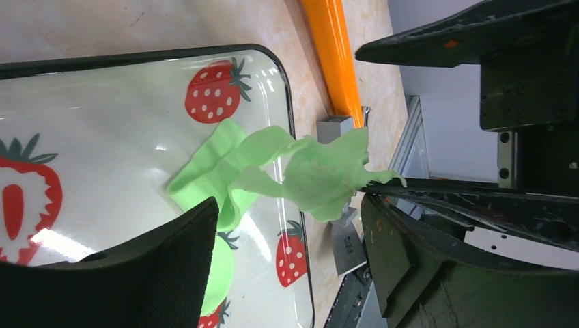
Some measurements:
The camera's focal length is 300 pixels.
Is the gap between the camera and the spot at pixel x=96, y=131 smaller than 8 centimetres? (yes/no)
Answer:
no
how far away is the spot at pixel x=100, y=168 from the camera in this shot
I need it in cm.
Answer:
approx. 16 centimetres
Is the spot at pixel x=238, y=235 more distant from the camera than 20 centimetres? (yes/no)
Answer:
yes
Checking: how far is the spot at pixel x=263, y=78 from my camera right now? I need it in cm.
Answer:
approx. 25 centimetres
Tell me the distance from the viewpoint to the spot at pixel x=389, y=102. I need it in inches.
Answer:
approx. 21 inches
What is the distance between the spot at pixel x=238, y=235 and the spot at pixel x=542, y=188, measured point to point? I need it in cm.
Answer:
approx. 21 centimetres
